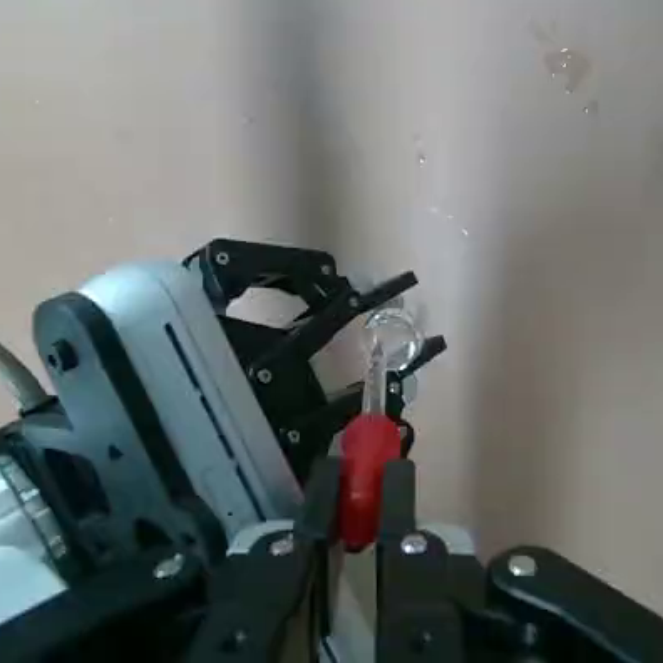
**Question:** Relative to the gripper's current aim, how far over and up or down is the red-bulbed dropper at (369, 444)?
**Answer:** right 0.0 inches; up 0.4 inches

